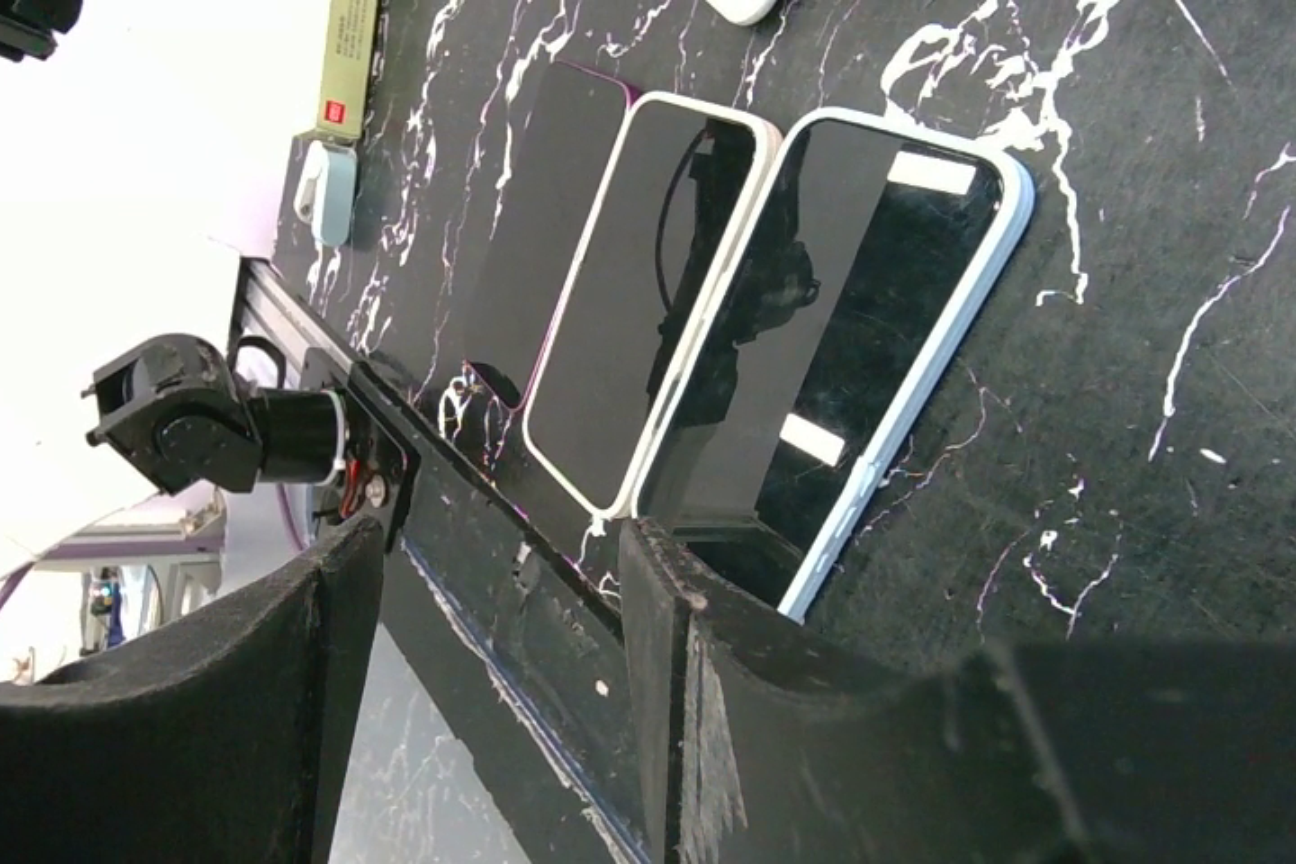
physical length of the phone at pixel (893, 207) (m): 0.136
